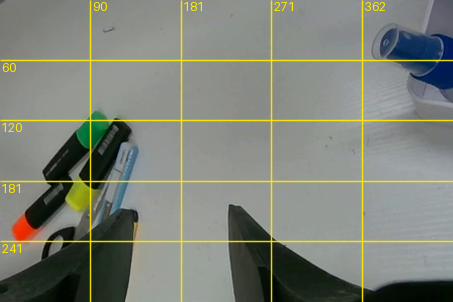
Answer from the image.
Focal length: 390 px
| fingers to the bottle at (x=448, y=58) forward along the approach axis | 6.6 cm |
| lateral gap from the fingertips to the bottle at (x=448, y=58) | Right: 12.0 cm |
